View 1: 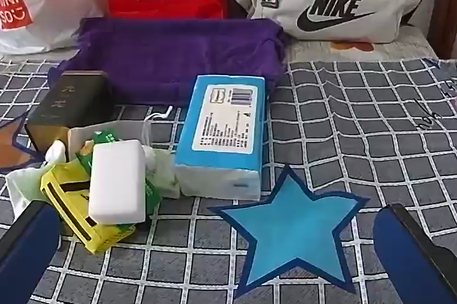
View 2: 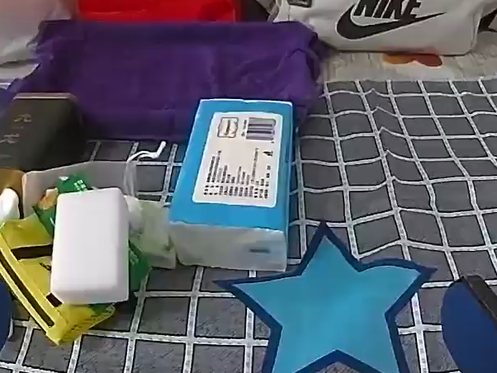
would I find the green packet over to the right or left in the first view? left
